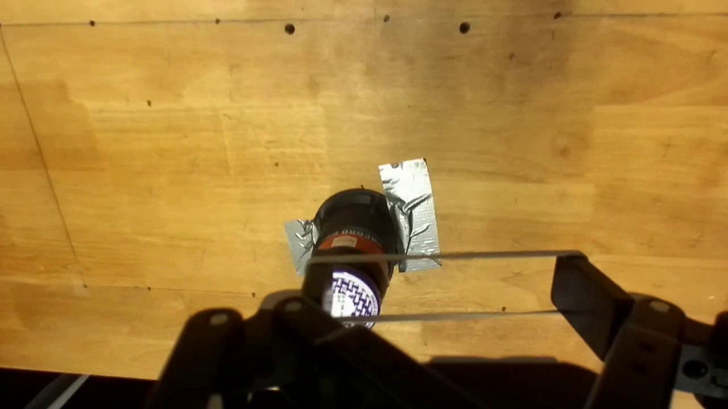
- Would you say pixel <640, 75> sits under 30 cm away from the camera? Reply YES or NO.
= NO
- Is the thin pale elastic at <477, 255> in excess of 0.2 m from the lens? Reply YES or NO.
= YES
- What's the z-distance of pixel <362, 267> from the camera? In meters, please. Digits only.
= 0.337
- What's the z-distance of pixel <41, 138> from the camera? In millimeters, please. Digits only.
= 463
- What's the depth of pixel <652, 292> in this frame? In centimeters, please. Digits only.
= 45.2
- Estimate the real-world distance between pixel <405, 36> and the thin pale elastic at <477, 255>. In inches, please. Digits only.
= 9.3
